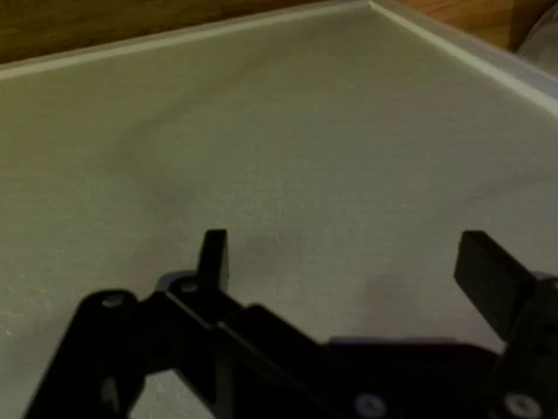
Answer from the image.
Does the spot at pixel 407,235 appear deeper in the image than the spot at pixel 412,299?
A) Yes
B) No
A) Yes

Could you check if the spot at pixel 181,199 is closer to the camera than 30 cm?
A) Yes
B) No
B) No

Which is closer: the spot at pixel 476,87, the spot at pixel 3,84?
A) the spot at pixel 3,84
B) the spot at pixel 476,87
B) the spot at pixel 476,87

what depth is the spot at pixel 428,78 at
A) 39.5 cm
B) 67.4 cm
C) 115.1 cm
B) 67.4 cm

Give the depth of the spot at pixel 452,157 relative to the camera.
A) 46.1 cm
B) 9.2 cm
C) 15.7 cm
D) 26.9 cm
A) 46.1 cm

